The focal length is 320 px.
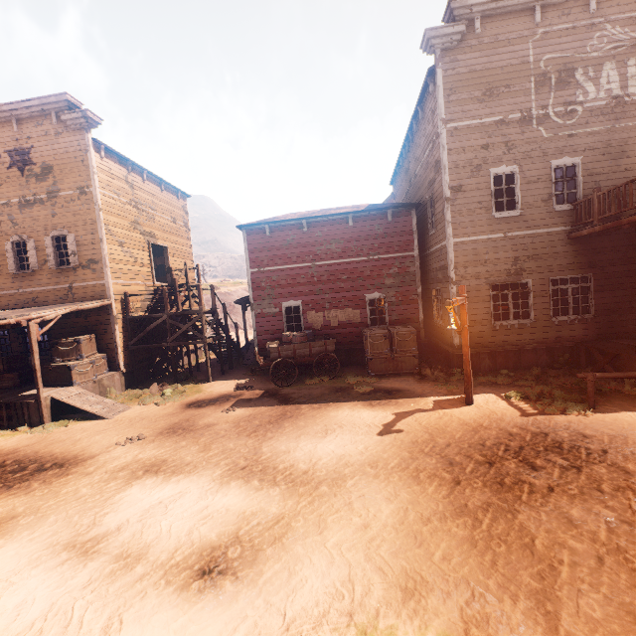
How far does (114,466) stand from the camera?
7383 mm

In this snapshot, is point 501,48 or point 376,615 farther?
point 501,48

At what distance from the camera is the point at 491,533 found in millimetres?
4387

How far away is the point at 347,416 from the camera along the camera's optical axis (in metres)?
8.99

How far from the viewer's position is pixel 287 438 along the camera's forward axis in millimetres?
7977

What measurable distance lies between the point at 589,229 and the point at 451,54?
7550 mm

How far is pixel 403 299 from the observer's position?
1470 centimetres

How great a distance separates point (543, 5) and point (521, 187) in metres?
5.91

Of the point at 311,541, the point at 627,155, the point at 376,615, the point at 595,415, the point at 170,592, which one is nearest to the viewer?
the point at 376,615

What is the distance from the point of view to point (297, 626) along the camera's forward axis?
11.1 ft

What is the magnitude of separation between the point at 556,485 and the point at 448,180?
32.3ft

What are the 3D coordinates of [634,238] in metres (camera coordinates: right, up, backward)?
(10.86, 2.71, -10.91)

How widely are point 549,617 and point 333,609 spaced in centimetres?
221

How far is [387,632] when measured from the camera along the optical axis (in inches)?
127

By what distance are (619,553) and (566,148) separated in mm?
12168

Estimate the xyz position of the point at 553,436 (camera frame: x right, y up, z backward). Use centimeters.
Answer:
(506, -256, -685)

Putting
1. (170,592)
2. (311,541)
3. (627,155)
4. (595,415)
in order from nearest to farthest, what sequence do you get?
(170,592) < (311,541) < (595,415) < (627,155)

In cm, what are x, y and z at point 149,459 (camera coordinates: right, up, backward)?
(-400, -336, -754)

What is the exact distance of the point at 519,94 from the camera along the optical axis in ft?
35.9

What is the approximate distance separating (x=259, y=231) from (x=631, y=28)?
14.9 meters

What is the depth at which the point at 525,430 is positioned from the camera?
23.7 ft

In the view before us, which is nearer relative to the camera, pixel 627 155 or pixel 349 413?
pixel 349 413
